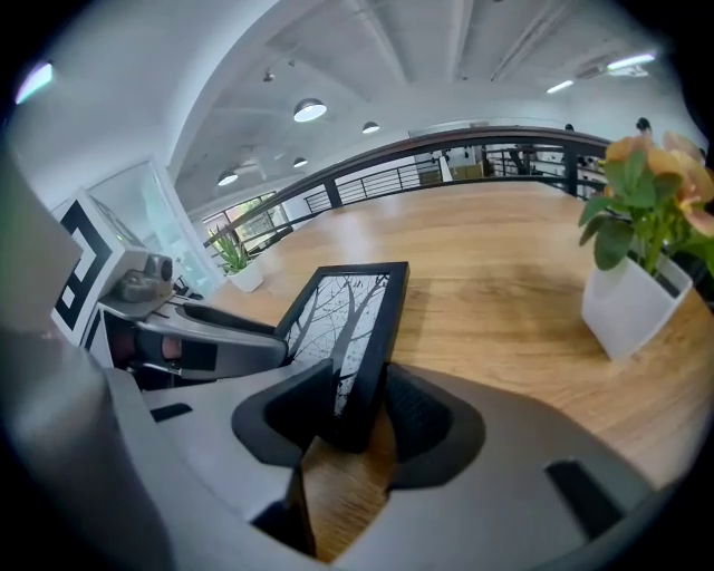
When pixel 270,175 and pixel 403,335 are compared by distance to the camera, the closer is pixel 403,335.
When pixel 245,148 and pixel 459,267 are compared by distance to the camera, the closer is pixel 459,267.
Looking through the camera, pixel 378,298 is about 13.0 cm away.
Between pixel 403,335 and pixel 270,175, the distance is 605.2 cm.
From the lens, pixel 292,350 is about 11.8 cm away.
